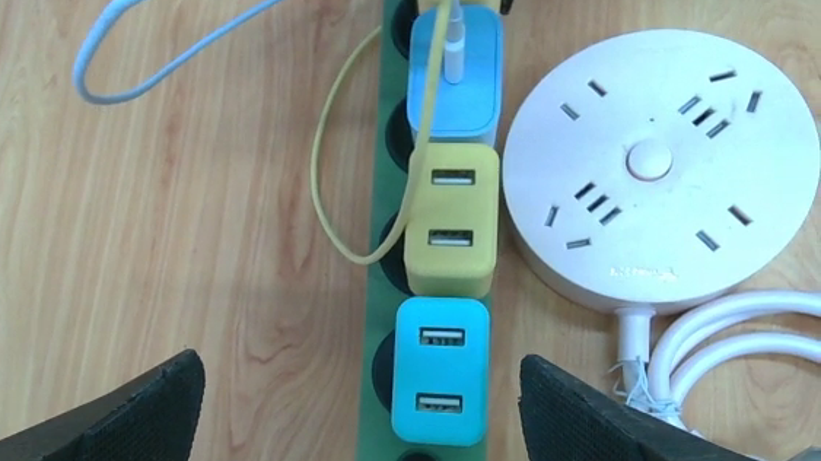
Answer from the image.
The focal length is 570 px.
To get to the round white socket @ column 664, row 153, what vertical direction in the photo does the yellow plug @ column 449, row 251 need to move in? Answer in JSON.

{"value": "up"}

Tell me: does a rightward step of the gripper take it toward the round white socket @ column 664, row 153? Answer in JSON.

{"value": true}

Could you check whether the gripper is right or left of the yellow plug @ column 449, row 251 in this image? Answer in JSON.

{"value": "left"}

